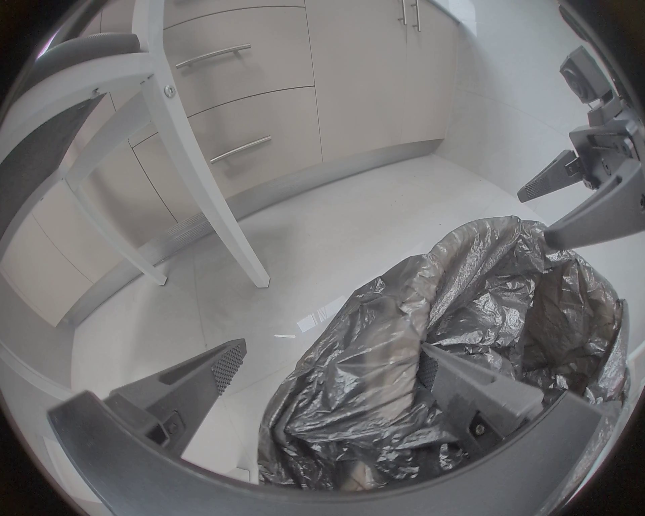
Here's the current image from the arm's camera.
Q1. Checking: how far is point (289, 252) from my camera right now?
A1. 0.427 meters

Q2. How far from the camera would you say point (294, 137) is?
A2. 0.405 meters

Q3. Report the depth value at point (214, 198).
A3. 0.192 meters

